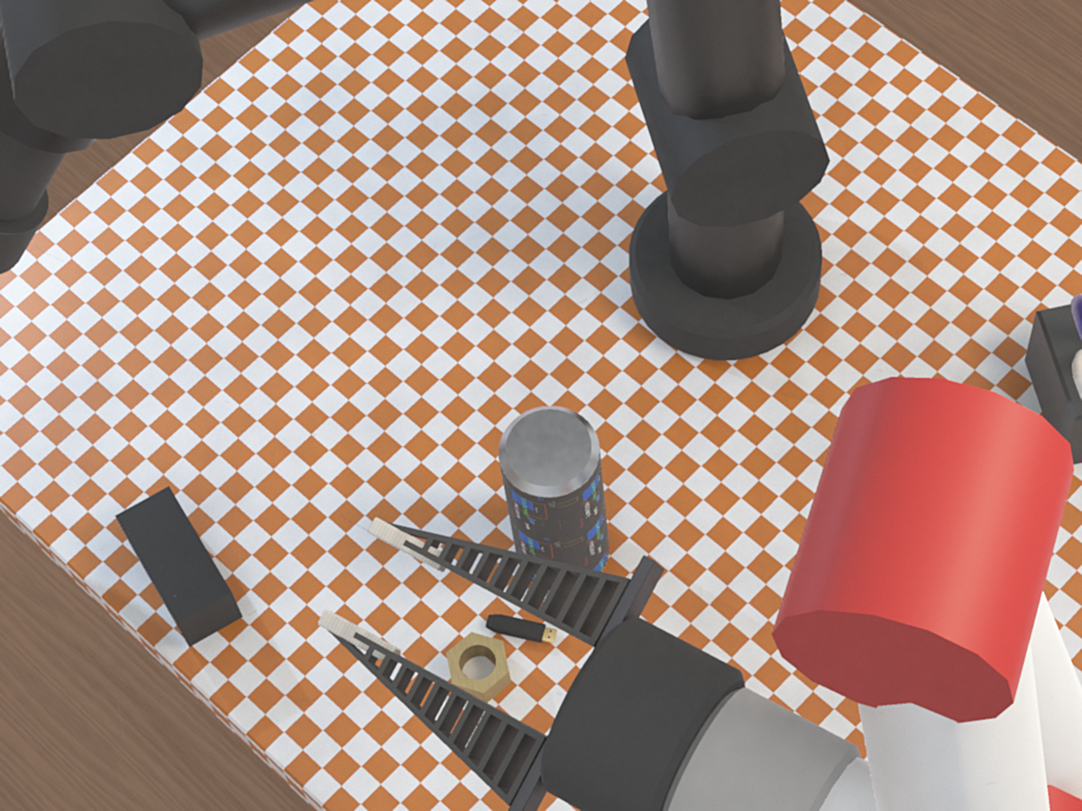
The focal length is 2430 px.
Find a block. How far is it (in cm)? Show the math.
Pixel: (179, 566)
Edge pixels: (142, 501), (217, 631)
Span in the image = √((217 - 142)² + (631 - 501)²) = 150 px
Real span ≈ 8.5 cm
Distance from the camera = focal length × real span / span in the image = 2430 × 8.5 / 150 = 137.7 cm
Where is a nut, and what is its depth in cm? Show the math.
Pixel: (473, 650)
Edge pixels: (450, 673), (507, 661)
Span in the image = √((507 - 450)² + (673 - 661)²) = 58 px
Real span ≈ 3.2 cm
Distance from the camera = focal length × real span / span in the image = 2430 × 3.2 / 58 = 134.1 cm
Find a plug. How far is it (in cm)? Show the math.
Pixel: (520, 628)
Edge pixels: (487, 621), (556, 636)
Span in the image = √((556 - 487)² + (636 - 621)²) = 71 px
Real span ≈ 3.9 cm
Distance from the camera = focal length × real span / span in the image = 2430 × 3.9 / 71 = 133.5 cm
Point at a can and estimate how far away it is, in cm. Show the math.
Pixel: (555, 487)
Edge pixels: (506, 495), (603, 486)
Span in the image = √((603 - 506)² + (495 - 486)²) = 97 px
Real span ≈ 5.1 cm
Distance from the camera = focal length × real span / span in the image = 2430 × 5.1 / 97 = 127.8 cm
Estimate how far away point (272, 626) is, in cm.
137.3
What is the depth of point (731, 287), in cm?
139.9
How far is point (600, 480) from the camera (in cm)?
128.6
